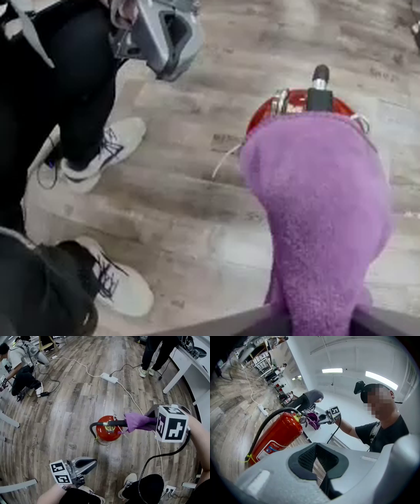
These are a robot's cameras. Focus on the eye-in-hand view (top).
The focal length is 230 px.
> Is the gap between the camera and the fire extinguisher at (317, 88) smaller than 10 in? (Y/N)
Y
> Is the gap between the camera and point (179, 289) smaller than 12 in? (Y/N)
N
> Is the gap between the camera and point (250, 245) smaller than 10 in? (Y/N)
N
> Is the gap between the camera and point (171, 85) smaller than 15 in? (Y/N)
N
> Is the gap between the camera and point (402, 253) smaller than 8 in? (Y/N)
N
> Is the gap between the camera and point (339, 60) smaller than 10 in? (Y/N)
N
